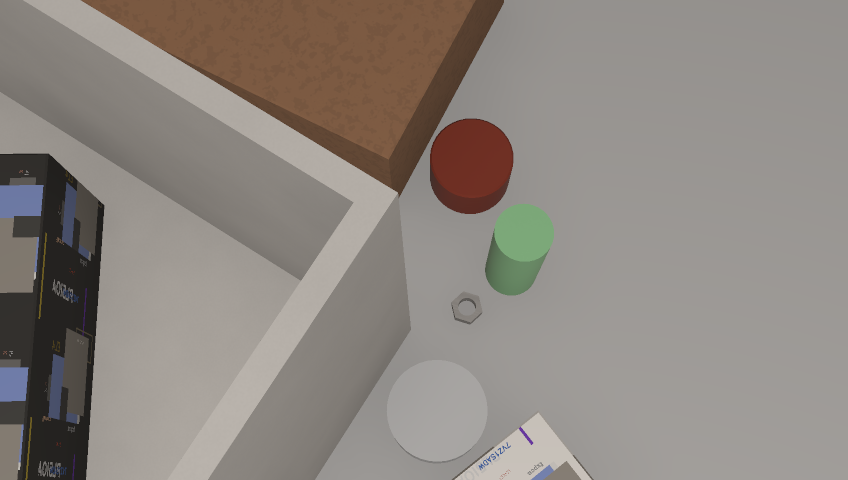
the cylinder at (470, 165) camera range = 18.8 in
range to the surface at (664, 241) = 19.6 in
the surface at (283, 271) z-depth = 19.4 in
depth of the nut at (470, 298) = 19.1 in
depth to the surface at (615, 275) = 19.5 in
